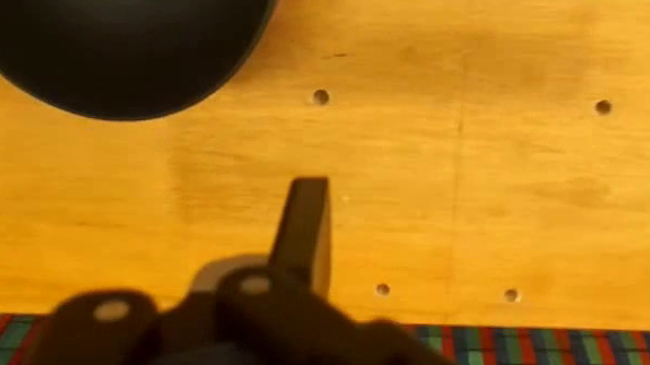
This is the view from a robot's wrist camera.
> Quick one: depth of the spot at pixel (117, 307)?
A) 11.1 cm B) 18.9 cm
A) 11.1 cm
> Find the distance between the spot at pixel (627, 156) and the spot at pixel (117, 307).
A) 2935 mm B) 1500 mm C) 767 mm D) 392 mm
D) 392 mm
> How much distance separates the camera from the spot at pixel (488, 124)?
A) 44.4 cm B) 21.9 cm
A) 44.4 cm
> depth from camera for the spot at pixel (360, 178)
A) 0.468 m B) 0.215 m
A) 0.468 m
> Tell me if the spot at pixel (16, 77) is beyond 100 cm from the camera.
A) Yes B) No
B) No
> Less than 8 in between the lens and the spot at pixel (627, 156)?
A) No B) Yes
A) No
